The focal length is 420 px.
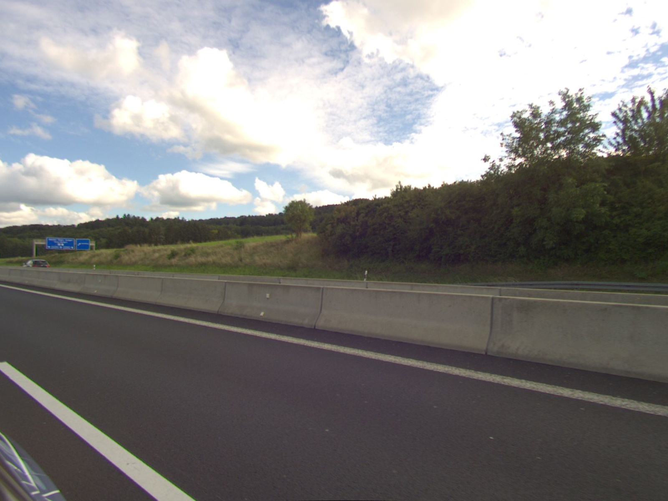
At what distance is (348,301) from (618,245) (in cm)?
2011

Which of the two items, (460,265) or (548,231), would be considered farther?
(460,265)

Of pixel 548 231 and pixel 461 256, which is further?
pixel 461 256

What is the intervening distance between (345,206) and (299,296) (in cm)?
3010

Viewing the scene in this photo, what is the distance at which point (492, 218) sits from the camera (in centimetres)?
2644

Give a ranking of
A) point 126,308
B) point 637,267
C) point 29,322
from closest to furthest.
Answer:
point 29,322, point 126,308, point 637,267

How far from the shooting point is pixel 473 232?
90.8ft

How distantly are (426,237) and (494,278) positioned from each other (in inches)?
222

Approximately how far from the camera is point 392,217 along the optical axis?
32.5m

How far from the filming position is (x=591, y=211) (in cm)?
2160

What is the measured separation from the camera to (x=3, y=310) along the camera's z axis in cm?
1253

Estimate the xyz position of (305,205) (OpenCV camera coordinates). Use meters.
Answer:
(-2.96, -4.59, 43.69)

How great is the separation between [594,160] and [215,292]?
24.7 metres

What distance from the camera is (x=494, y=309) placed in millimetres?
6011

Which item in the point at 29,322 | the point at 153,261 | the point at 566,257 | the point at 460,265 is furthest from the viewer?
the point at 153,261

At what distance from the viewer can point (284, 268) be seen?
1515 inches

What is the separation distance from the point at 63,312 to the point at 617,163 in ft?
89.7

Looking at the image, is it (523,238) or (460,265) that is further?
(460,265)

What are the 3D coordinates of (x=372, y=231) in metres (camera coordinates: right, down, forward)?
(3.07, -1.42, 32.50)

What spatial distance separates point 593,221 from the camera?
870 inches

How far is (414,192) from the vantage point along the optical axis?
34173 mm

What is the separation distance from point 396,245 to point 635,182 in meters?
15.4

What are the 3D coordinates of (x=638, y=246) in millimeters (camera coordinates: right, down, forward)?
(15858, -170, 21119)
